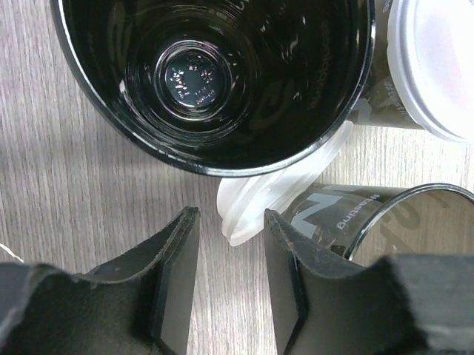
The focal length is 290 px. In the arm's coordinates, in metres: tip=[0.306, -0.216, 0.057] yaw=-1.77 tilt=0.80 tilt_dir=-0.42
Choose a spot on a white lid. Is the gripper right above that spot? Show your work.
White lid: at (244, 199)
Spot straight below the gripper: (221, 204)
Gap right in the image ≈ 0.014 m
Gap up in the image ≈ 0.003 m
Image right, in the arm's axes = (cos(yaw), sin(yaw)) = (cos(-1.77), sin(-1.77)) = (-0.198, -0.980)
Image up, in the arm's axes = (-sin(yaw), cos(yaw)) = (0.980, -0.198)
Move = gap right × image right + gap up × image up = 0.014 × (-0.198, -0.980) + 0.003 × (0.980, -0.198) = (0.000, -0.014) m
Target = tip + move = (0.306, -0.216) + (0.000, -0.014) = (0.306, -0.230) m
Distance to move = √(0.000² + (-0.014)²) = 0.014 m
Lined up (within 0.02 m)? 0.014 < 0.02, so yes
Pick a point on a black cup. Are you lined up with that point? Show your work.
Black cup: at (227, 88)
Spot straight below the gripper: (221, 204)
Gap right in the image ≈ 0.003 m
Gap up in the image ≈ 0.069 m
Image right, in the arm's axes = (cos(yaw), sin(yaw)) = (cos(-1.77), sin(-1.77)) = (-0.198, -0.980)
Image up, in the arm's axes = (-sin(yaw), cos(yaw)) = (0.980, -0.198)
Move = gap right × image right + gap up × image up = 0.003 × (-0.198, -0.980) + 0.069 × (0.980, -0.198) = (0.067, -0.017) m
Target = tip + move = (0.306, -0.216) + (0.067, -0.017) = (0.373, -0.233) m
Distance to move = √(0.067² + (-0.017)²) = 0.069 m
Lined up (within 0.02 m)? 0.069 ≥ 0.02, so no
